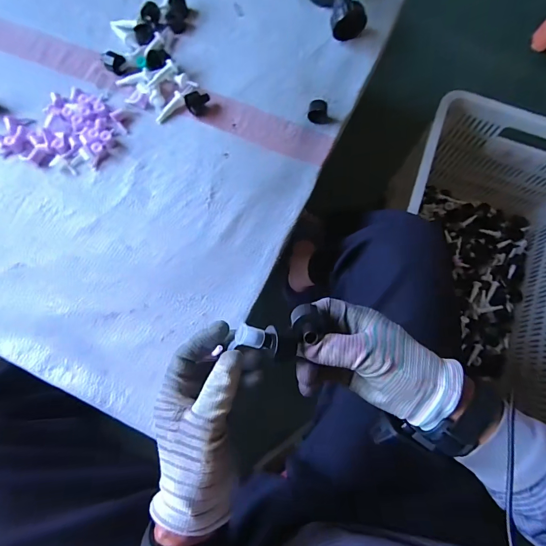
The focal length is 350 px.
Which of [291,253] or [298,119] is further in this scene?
[291,253]

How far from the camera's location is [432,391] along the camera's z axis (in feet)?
0.926

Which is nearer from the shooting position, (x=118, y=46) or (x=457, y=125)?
(x=118, y=46)

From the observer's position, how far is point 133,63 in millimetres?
560

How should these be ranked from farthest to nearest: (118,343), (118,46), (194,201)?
(118,46) → (194,201) → (118,343)

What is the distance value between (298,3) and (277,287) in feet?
1.953

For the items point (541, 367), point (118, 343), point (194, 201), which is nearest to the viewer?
point (118, 343)

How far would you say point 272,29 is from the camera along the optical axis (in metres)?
0.600

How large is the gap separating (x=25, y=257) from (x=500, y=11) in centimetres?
195.4

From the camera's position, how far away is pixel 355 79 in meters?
0.576

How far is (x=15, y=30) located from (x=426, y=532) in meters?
0.941

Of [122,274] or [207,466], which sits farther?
[122,274]

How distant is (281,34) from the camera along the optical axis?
59.8 centimetres

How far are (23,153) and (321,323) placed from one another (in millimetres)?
527

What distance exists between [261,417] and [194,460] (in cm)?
61.5

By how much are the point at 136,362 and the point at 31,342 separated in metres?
0.143

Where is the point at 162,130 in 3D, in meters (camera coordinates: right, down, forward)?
(-0.174, -0.225, 0.546)

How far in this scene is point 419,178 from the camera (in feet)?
2.169

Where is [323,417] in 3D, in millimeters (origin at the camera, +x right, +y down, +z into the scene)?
(70, 202, 484)

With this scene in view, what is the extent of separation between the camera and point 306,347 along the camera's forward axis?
293mm

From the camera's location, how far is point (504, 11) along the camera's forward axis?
1448 millimetres

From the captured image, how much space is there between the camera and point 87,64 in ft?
1.874

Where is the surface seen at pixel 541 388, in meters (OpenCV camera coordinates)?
(0.557, 0.241, 0.719)
